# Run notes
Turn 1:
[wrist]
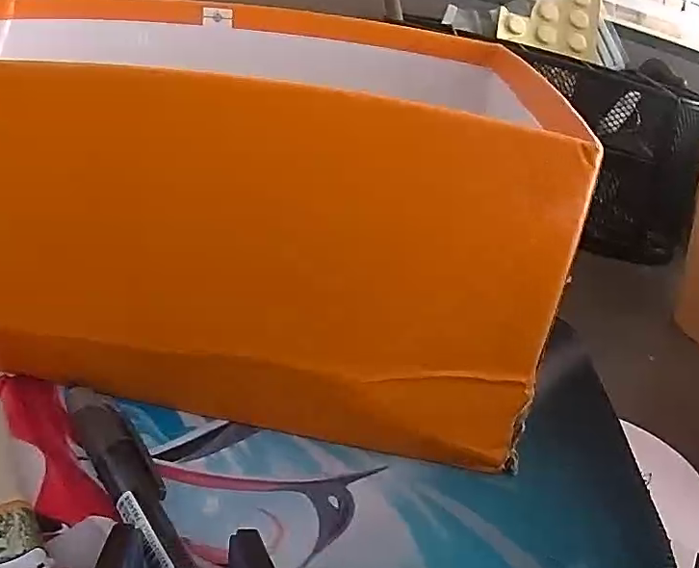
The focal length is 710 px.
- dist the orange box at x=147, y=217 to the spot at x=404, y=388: 8.5 centimeters
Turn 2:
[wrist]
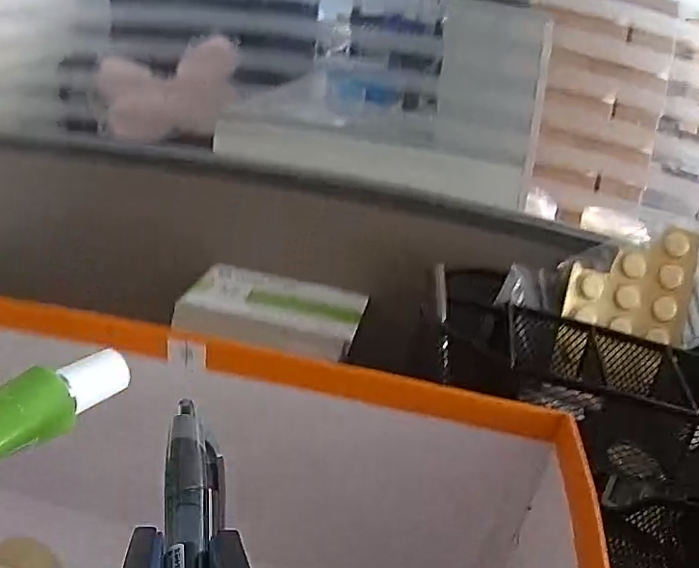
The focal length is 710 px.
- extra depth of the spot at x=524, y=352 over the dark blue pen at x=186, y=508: 21.4 centimeters
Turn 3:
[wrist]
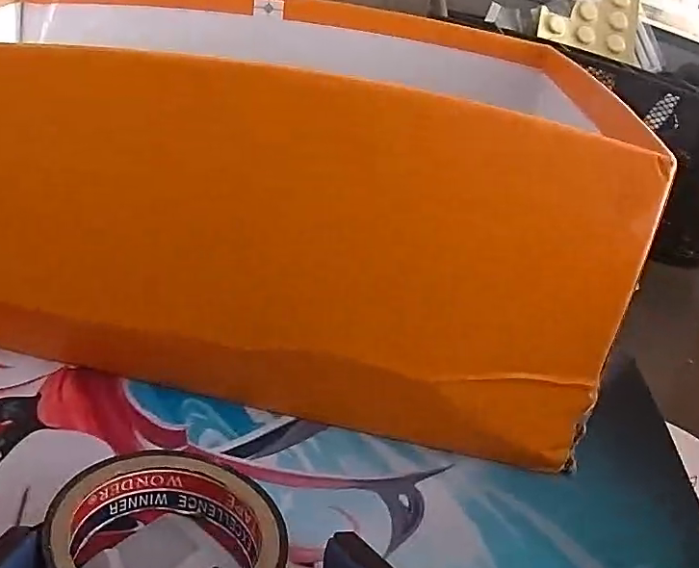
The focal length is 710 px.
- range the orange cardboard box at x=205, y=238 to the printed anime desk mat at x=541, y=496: 12.6 centimeters
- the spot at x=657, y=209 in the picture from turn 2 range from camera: 36.8 centimeters
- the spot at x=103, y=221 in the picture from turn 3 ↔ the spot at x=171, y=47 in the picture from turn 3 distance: 20.2 centimeters
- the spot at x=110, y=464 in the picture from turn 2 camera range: 28.6 centimeters
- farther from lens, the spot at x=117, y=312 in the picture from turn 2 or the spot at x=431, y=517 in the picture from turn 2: the spot at x=117, y=312 in the picture from turn 2
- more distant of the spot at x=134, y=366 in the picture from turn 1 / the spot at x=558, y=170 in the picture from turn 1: the spot at x=134, y=366 in the picture from turn 1
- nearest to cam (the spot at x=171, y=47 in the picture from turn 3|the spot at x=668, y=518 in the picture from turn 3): the spot at x=668, y=518 in the picture from turn 3
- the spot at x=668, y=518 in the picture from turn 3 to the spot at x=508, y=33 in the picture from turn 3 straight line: 32.8 centimeters
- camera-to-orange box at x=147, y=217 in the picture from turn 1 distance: 18.4 centimeters
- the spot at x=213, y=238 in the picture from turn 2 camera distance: 41.2 centimeters
